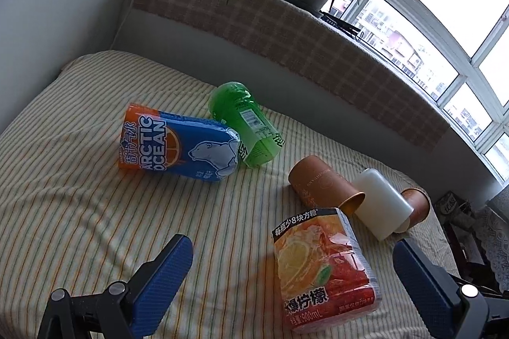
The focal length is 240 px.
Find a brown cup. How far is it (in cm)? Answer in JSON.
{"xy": [321, 188], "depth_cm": 28.0}
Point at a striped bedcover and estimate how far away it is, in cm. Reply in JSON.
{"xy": [233, 329], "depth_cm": 16.3}
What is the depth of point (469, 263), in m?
0.633
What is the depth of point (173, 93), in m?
0.327
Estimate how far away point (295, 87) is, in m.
0.529
